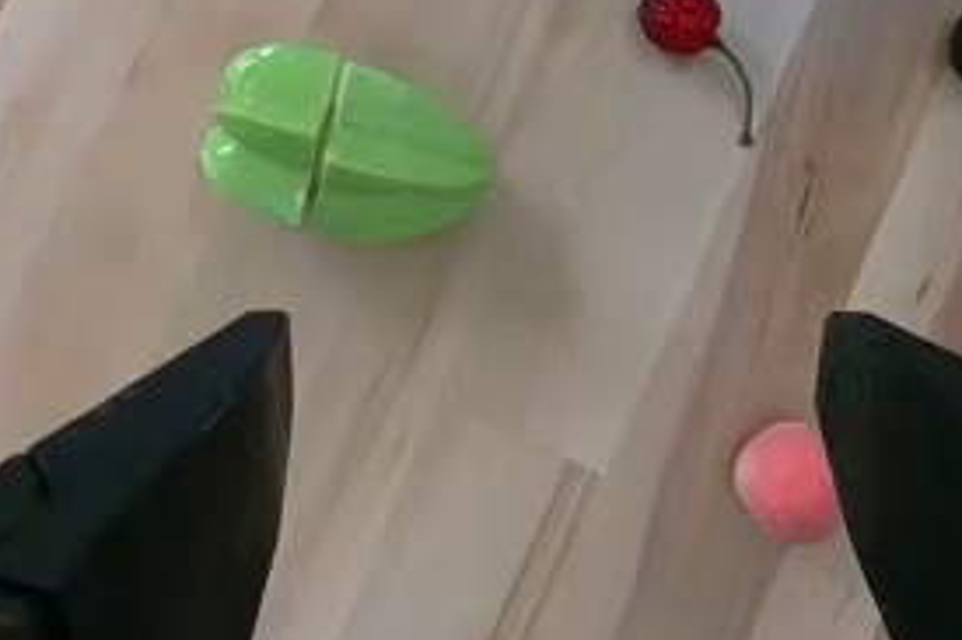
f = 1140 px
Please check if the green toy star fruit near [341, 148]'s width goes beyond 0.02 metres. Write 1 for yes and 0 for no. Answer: 1
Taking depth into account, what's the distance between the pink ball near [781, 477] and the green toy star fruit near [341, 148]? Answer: 0.147 metres
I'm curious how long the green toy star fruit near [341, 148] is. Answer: 0.074 metres
